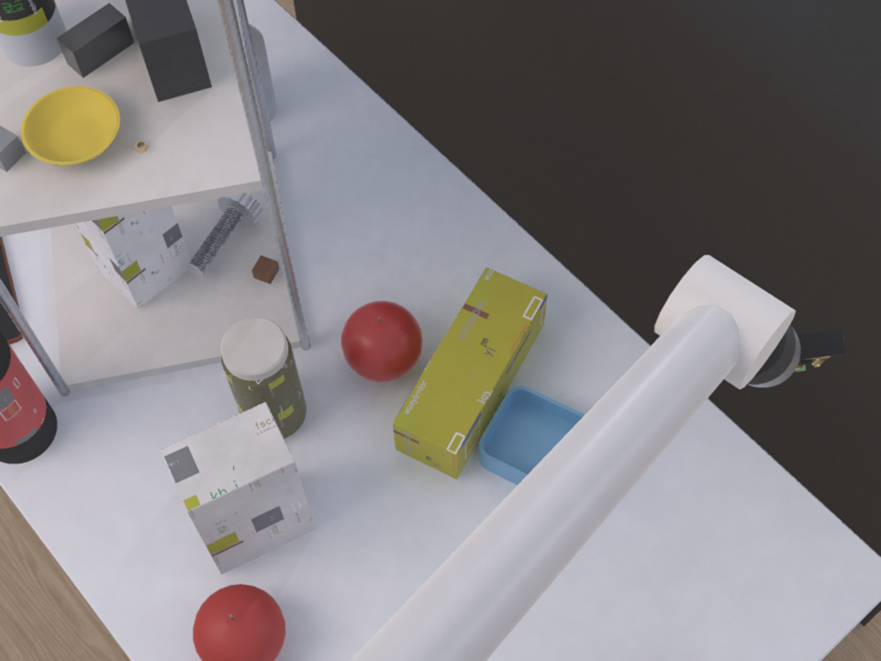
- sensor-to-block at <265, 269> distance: 1.324 meters
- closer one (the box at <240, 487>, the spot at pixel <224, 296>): The box at <240, 487>
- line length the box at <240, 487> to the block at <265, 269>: 0.334 meters
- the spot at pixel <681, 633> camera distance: 1.159 meters
